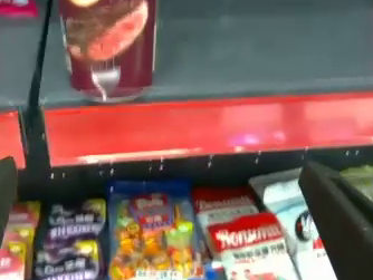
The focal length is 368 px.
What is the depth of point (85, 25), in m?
0.227
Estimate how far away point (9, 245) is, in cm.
61.3
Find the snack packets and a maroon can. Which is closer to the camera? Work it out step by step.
Snack packets: pixel (145, 249), depth: about 61.6 cm
Maroon can: pixel (106, 37), depth: about 22.8 cm
Compare the depths: 22.8 < 61.6
Closer: maroon can
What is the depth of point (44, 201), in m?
0.717
